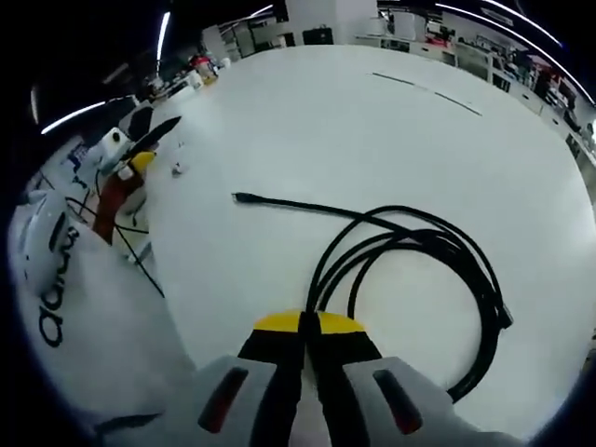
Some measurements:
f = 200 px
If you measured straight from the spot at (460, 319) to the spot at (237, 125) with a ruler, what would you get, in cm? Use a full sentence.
The Euclidean distance from the spot at (460, 319) to the spot at (237, 125) measures 41.0 cm.

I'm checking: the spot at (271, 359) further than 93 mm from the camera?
no

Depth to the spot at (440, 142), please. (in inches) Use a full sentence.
The depth of the spot at (440, 142) is 7.8 in.

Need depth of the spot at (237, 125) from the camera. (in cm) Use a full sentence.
Seen from the camera, the spot at (237, 125) lies at a depth of 30.9 cm.

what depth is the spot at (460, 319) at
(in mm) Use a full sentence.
From the viewpoint of this photo, the spot at (460, 319) is 100 mm away.

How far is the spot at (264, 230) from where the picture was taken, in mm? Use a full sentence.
The distance from the camera to the spot at (264, 230) is 173 mm.

